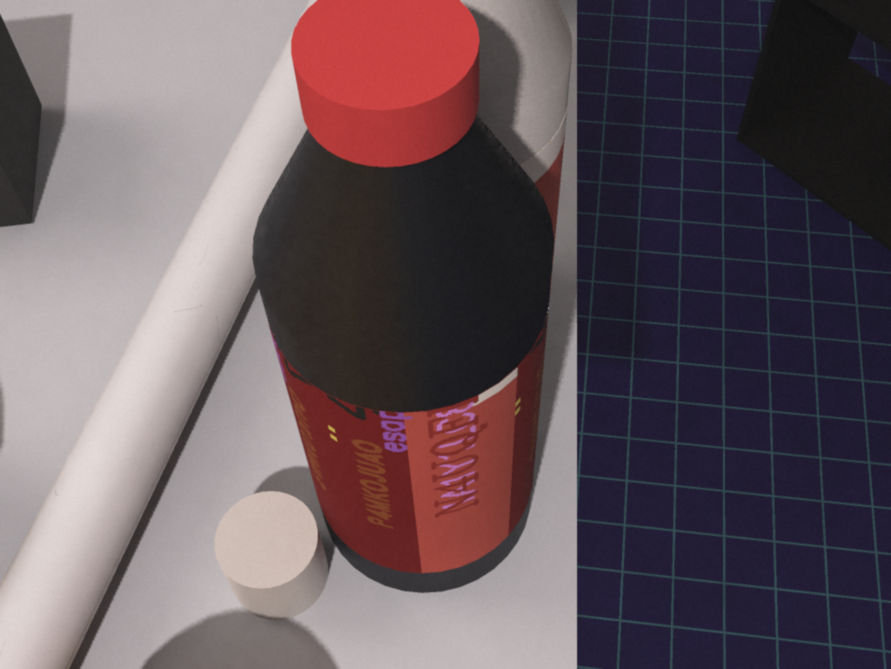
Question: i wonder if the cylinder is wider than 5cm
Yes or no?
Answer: no

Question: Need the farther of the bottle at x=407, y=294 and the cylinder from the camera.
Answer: cylinder

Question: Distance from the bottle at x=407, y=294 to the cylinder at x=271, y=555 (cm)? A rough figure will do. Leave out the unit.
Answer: 11

